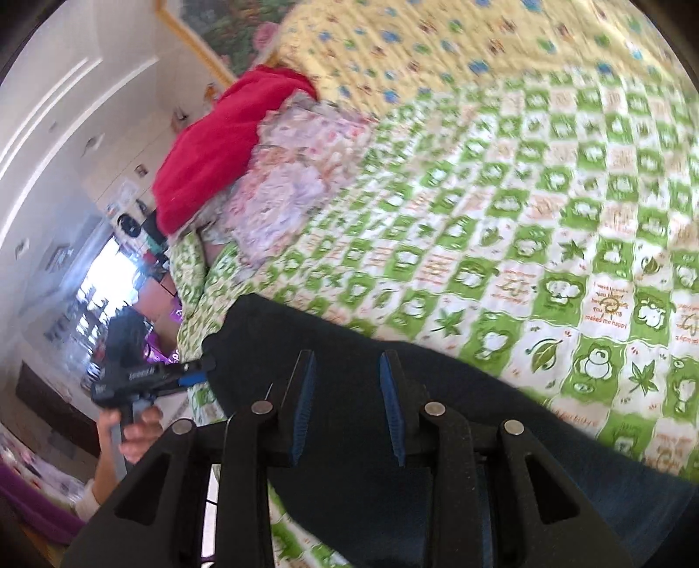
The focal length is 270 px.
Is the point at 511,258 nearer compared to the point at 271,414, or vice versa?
the point at 271,414

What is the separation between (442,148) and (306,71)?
0.42m

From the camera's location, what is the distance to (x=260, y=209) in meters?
0.51

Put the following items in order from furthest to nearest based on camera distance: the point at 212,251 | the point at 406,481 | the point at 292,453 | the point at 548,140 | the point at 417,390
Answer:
1. the point at 212,251
2. the point at 548,140
3. the point at 406,481
4. the point at 417,390
5. the point at 292,453

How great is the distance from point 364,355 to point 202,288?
538 millimetres

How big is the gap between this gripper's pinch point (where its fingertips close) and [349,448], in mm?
73

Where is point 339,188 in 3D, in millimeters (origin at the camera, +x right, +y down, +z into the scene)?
(-15, -188, 488)

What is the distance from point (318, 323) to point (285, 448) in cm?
18.6

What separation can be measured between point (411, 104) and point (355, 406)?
52.7 centimetres

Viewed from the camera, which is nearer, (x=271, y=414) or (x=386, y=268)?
(x=271, y=414)

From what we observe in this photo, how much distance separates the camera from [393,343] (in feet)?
0.64

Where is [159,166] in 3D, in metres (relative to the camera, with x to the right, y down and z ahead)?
(-2.008, -1.306, 2.151)

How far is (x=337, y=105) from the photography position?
51.4 centimetres

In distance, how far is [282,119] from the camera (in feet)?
1.69

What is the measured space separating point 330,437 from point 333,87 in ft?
2.14

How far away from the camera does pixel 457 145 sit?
31.2 cm

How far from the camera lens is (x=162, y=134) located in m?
2.03

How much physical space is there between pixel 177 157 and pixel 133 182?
2507 mm

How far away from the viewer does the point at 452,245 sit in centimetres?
24.8

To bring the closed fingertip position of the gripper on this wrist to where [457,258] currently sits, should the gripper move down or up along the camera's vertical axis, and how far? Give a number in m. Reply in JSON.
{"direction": "up", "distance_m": 0.063}

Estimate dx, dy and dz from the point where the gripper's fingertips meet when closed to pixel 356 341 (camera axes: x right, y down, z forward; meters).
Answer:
(0.006, 0.006, 0.083)

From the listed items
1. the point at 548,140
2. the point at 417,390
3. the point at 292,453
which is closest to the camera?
the point at 292,453

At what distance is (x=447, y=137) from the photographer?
0.34 meters

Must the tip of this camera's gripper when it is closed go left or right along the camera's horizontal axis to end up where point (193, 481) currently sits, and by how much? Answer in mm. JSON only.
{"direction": "left", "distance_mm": 43}

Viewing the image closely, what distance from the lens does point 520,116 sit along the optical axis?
0.818 ft

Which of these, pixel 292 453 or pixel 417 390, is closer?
pixel 292 453

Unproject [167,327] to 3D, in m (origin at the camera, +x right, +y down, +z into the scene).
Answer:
(-1.703, 0.373, 2.123)
